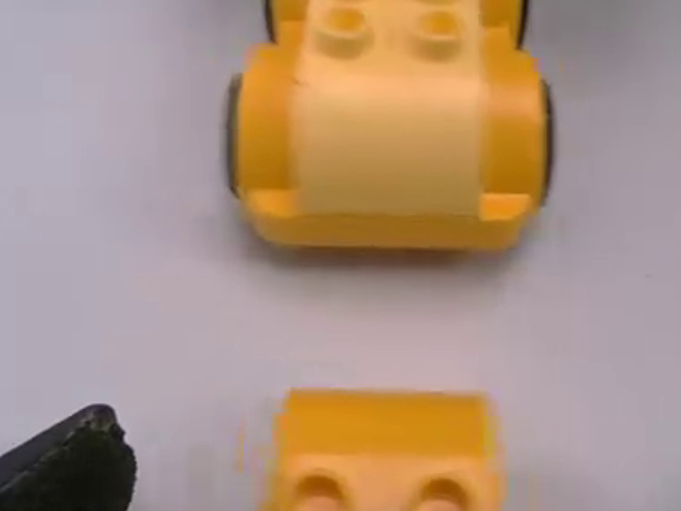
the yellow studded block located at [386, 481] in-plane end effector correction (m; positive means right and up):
-0.007, -0.004
